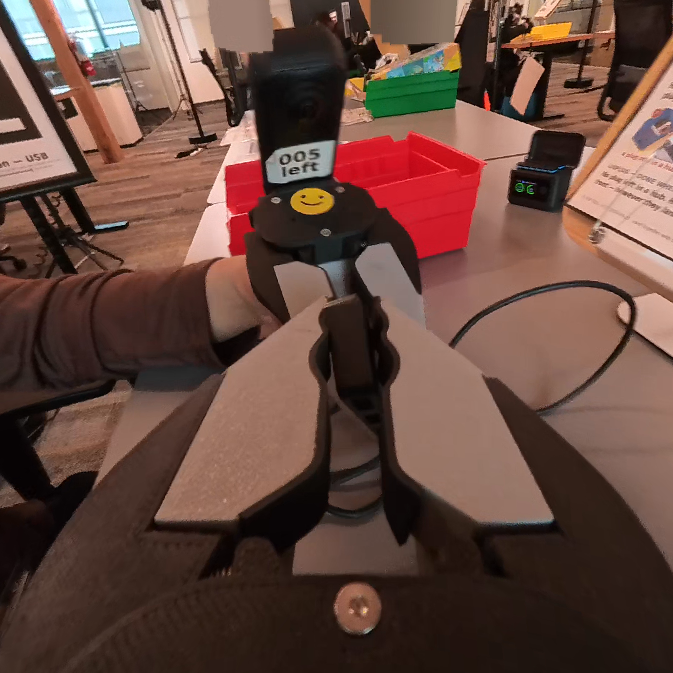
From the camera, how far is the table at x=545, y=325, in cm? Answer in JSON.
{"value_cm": 35.6}

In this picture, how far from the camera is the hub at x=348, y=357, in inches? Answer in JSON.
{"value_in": 4.7}

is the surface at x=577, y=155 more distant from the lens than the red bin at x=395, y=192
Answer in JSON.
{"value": true}

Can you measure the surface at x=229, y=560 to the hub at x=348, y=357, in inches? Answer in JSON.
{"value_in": 2.6}

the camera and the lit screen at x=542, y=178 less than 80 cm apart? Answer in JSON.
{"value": true}

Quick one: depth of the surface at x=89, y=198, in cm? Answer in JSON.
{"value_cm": 382.9}

